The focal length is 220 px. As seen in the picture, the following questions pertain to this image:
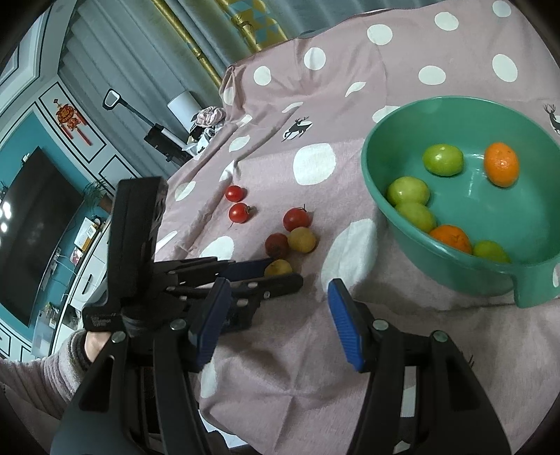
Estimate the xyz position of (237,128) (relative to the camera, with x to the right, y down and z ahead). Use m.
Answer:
(-0.144, -0.326, 0.636)

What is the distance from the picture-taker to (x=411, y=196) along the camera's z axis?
0.541ft

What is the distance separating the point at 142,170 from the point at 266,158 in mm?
2431

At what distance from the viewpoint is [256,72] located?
0.561 metres

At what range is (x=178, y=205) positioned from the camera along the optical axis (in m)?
0.487

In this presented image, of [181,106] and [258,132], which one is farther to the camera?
[181,106]

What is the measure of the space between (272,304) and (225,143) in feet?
1.765

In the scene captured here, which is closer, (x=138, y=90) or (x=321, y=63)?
(x=321, y=63)

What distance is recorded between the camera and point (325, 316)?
136mm

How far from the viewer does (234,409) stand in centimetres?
14.0

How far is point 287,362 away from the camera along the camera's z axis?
0.430 feet

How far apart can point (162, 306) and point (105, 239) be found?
7.329 feet

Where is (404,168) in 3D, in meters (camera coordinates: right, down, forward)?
(0.131, -0.064, 0.197)

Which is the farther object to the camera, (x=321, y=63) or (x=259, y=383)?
(x=321, y=63)

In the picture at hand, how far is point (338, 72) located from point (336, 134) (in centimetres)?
28.0

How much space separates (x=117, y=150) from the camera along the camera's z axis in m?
1.852

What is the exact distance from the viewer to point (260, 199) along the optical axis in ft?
1.087

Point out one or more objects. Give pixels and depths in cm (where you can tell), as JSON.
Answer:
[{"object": "TV", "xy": [31, 224]}, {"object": "green bowl", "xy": [444, 265], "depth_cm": 9.1}]
